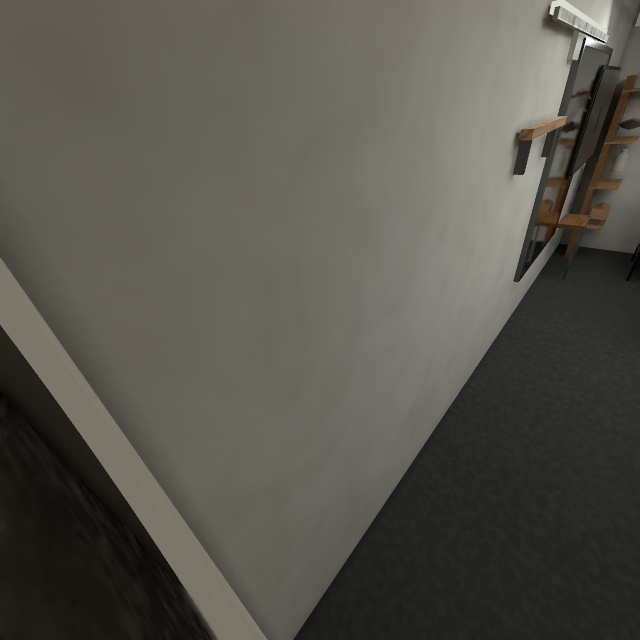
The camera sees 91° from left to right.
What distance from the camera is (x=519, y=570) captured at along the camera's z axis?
1.609 metres

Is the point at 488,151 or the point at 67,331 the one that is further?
the point at 488,151

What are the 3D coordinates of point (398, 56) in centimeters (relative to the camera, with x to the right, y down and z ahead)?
(19.4, -65.3, 77.0)

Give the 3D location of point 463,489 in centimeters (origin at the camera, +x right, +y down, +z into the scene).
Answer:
(91.0, 107.5, 197.1)

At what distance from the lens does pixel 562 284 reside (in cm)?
391.1

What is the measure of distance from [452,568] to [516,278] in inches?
94.09

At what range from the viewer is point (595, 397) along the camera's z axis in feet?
8.044

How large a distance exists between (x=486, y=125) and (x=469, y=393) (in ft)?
6.604

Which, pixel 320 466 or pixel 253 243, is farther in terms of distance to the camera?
pixel 320 466

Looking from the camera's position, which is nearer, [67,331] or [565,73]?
[67,331]

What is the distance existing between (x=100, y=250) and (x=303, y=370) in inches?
22.31

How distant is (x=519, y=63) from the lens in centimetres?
137.5

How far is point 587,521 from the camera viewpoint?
1.760m

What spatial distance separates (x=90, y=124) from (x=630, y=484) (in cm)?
293.5

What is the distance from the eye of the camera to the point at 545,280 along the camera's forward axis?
403.4cm

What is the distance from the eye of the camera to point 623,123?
3.626m

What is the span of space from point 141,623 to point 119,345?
1.144ft

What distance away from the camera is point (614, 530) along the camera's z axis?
5.619 ft

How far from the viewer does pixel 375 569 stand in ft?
5.485

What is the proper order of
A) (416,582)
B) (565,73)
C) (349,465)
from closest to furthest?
(349,465) → (416,582) → (565,73)

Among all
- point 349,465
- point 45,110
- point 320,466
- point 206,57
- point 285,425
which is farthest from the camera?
point 349,465

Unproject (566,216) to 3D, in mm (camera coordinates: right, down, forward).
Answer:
(3120, -1310, 3933)

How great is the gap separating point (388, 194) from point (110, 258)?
751 millimetres
